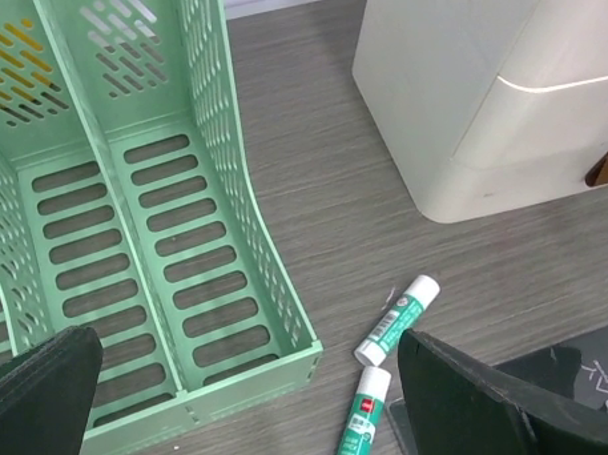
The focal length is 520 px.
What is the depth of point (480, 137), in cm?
33.3
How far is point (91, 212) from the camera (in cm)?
42.6
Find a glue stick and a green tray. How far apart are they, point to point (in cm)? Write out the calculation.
Glue stick: pixel (422, 293), depth ≈ 38.3 cm
Green tray: pixel (40, 177), depth ≈ 43.9 cm
Gap across the image ≈ 31.9 cm
Depth gap = 43.9 − 38.3 = 5.6 cm
Straight-line distance = √(gap across the image² + depth gap²) = √(31.9² + 5.6²) = 32.4 cm
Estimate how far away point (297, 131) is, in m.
0.466
